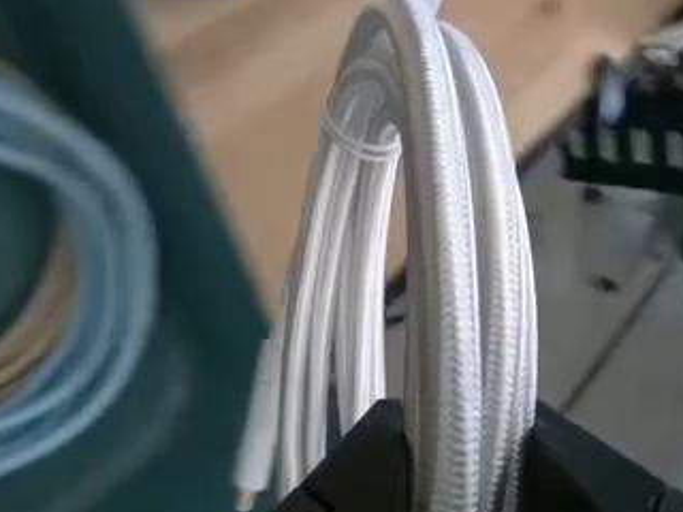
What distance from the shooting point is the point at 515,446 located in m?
0.087

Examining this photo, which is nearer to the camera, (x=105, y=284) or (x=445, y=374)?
(x=445, y=374)

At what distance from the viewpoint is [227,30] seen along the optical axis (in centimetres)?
34.2

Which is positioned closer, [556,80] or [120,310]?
[120,310]

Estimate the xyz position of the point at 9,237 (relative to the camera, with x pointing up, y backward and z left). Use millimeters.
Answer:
(7, -280, 129)

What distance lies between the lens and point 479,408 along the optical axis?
0.084 m

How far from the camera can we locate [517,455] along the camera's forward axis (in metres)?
0.087

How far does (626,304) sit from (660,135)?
7.112 feet

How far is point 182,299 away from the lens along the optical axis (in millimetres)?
310

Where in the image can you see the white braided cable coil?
(438, 252)

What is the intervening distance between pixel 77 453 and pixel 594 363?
8.712 feet

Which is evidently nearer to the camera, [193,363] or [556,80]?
[193,363]

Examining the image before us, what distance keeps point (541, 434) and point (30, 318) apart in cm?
24.6

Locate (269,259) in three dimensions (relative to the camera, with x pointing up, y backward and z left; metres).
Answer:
(-0.002, -0.384, 0.038)

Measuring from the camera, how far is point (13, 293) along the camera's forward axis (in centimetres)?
28.3

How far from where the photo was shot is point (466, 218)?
93 millimetres

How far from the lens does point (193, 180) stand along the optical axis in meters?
0.281

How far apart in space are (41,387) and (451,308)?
24.1 cm
